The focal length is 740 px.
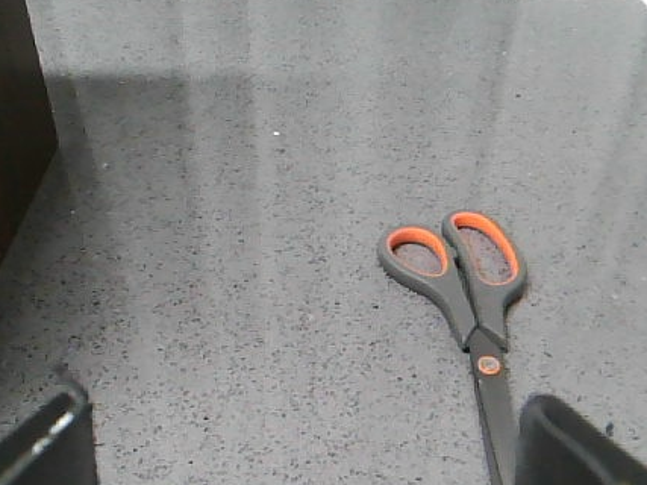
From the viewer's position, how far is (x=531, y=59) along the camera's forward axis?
24.27 inches

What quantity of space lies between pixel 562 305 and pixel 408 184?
131mm

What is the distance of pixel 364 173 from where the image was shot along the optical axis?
19.23 inches

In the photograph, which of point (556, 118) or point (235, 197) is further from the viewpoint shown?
point (556, 118)

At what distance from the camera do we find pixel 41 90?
46.7 centimetres

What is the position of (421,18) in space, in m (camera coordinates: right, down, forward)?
(0.089, -0.203, 0.675)

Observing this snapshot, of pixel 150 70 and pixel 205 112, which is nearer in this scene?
pixel 205 112

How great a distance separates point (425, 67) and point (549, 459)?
53.3 cm

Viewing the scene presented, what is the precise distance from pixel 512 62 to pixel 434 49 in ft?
0.22

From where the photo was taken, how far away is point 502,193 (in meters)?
0.47

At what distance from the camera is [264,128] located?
529 mm

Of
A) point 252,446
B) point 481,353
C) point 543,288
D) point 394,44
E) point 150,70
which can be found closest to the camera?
point 252,446

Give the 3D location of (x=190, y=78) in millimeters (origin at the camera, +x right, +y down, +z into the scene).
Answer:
(-105, -129, 583)

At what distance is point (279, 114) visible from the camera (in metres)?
0.54

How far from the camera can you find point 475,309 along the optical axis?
1.261 feet

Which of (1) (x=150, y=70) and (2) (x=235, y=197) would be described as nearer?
(2) (x=235, y=197)

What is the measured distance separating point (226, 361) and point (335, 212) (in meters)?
0.13

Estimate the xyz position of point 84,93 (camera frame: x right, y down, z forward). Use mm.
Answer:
(-181, -113, 561)

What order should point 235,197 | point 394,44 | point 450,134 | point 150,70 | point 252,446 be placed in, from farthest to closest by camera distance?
point 394,44, point 150,70, point 450,134, point 235,197, point 252,446

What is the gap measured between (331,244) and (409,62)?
240 millimetres

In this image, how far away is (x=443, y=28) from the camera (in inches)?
25.94

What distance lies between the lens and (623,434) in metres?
0.34

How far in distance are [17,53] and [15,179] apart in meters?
0.07
